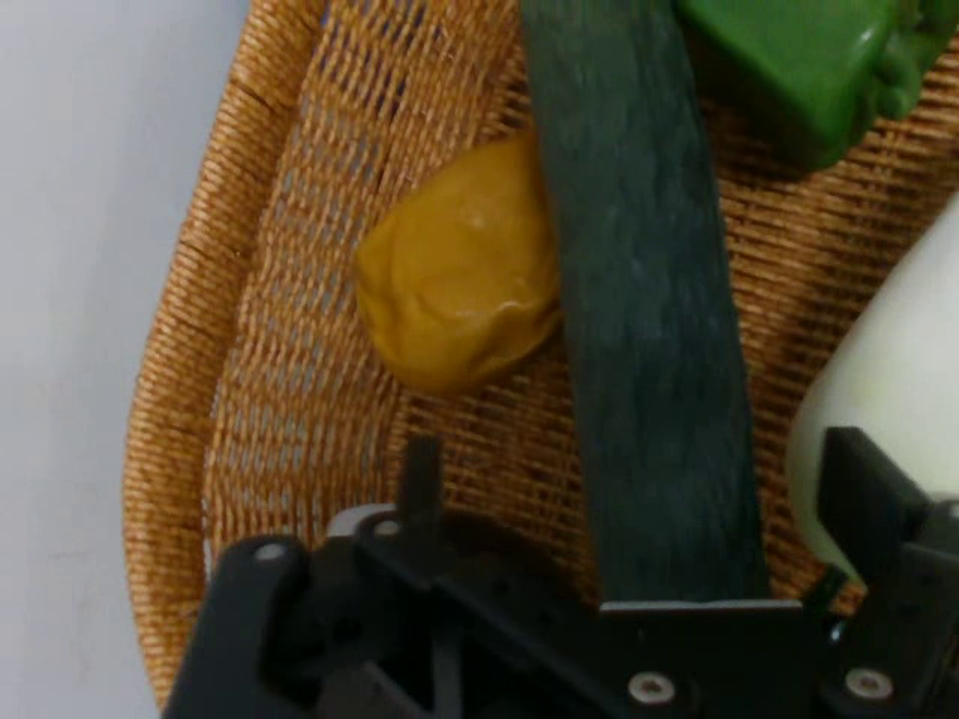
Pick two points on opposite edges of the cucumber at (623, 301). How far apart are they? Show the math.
Physical size ≈ 3.5 cm
Edge pixels: (564, 309), (729, 287)
Apparent size = √((729 - 564)² + (309 - 287)²) = 166 px
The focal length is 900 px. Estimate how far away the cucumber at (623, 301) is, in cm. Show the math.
Depth = focal length · physical size / apparent size = 900 · 3.5 / 166 = 19.0 cm
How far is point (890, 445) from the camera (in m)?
0.200
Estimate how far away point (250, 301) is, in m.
0.265
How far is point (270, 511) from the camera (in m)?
0.277
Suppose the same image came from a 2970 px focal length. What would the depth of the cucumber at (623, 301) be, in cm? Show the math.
Depth = focal length · physical size / apparent size = 2970 · 3.5 / 166 = 62.6 cm
